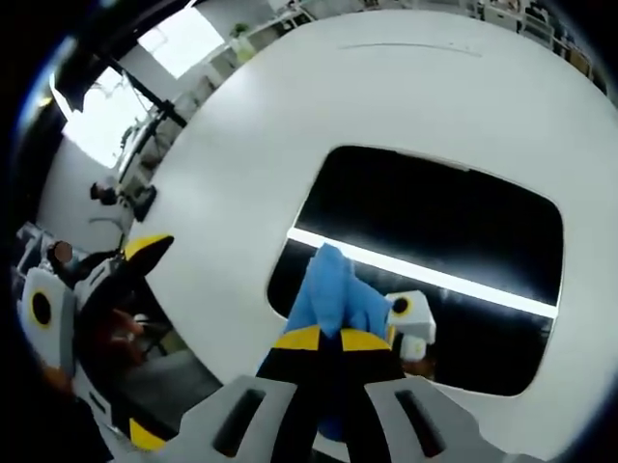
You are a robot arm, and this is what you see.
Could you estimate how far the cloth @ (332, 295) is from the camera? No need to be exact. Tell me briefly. Maybe 111 mm.
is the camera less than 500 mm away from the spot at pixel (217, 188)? yes
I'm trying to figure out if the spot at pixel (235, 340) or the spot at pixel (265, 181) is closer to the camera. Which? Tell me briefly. The spot at pixel (235, 340), it seems.
